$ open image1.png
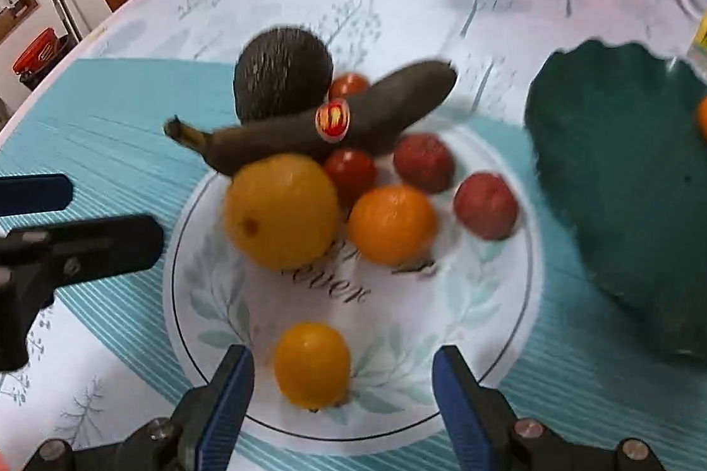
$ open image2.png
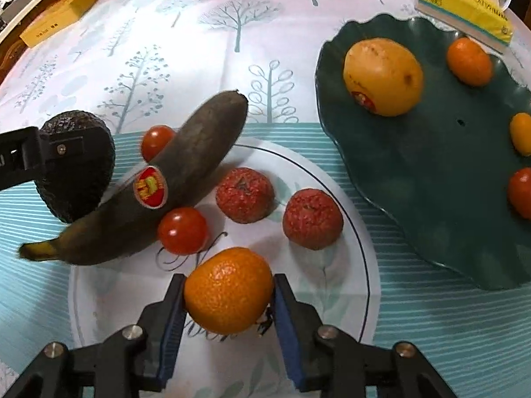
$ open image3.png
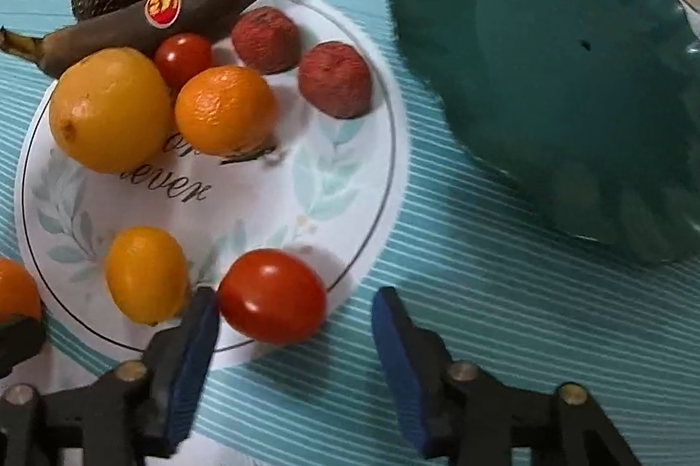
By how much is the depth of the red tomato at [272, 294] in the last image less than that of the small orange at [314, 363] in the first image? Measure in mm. 23mm
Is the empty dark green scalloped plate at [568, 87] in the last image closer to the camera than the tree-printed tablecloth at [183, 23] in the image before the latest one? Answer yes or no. Yes
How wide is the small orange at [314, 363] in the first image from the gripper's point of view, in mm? Approximately 32mm
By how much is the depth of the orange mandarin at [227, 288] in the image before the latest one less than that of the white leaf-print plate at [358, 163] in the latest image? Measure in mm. 56mm
